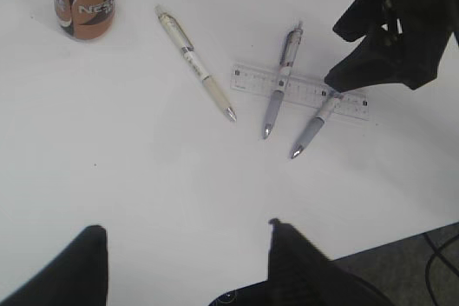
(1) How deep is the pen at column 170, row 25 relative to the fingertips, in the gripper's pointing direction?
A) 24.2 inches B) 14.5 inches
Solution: B
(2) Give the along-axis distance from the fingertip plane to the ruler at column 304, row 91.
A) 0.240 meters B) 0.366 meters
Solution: B
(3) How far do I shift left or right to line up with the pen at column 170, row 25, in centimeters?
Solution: 1.7 centimeters left.
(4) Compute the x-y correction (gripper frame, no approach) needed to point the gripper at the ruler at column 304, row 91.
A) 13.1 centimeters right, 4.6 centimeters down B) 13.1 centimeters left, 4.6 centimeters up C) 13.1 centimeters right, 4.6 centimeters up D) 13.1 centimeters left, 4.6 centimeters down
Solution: A
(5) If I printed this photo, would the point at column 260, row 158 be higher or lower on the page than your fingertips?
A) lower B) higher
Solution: B
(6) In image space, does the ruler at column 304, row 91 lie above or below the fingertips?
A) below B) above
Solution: B
